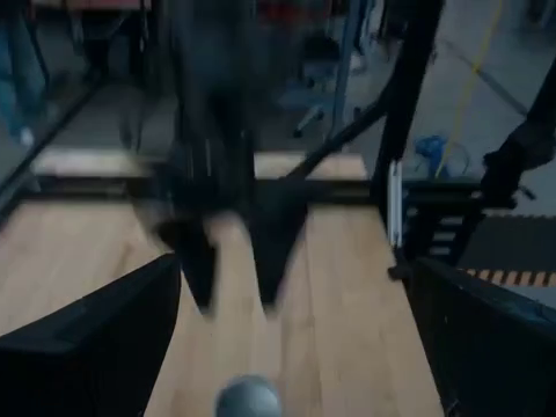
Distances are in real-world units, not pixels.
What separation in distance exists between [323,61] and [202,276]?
247.9cm

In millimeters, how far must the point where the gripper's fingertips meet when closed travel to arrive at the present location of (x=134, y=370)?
52

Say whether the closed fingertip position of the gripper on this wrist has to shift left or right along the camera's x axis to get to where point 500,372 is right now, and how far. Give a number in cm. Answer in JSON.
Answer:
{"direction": "right", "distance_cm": 3.6}

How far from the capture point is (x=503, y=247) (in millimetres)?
1949

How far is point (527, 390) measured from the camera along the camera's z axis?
6.8 cm

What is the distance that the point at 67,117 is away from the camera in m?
2.881

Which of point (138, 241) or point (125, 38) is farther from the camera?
point (125, 38)

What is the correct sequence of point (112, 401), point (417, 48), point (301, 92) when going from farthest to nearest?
point (301, 92)
point (417, 48)
point (112, 401)

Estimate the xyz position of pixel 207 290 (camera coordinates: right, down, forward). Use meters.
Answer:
(-0.065, 0.076, 0.347)

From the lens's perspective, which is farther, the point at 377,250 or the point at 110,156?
the point at 110,156

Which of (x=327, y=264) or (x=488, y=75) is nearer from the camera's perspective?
(x=327, y=264)

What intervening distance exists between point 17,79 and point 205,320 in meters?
2.923

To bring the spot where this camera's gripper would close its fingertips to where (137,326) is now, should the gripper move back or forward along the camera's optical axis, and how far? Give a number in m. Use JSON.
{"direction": "back", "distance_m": 0.033}

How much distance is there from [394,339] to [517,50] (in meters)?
5.047

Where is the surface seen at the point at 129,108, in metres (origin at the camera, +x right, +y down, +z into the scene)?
(-1.218, -0.819, 3.033)

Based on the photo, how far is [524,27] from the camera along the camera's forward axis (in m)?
4.797

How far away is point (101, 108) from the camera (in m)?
3.023

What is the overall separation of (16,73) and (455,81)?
363.4 cm

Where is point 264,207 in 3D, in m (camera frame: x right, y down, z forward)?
(-0.010, 0.000, 0.262)

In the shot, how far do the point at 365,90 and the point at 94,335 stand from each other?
3.414 meters

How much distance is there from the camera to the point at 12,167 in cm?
234.4

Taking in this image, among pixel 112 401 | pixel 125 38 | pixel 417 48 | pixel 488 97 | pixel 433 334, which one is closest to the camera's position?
pixel 112 401

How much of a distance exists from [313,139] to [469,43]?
247.0cm

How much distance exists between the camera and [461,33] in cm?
387.5

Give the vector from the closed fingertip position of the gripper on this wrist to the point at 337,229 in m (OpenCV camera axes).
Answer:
(0.106, 0.021, 0.611)

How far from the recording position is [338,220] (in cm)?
74.2

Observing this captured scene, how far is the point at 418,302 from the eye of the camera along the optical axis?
0.106 metres
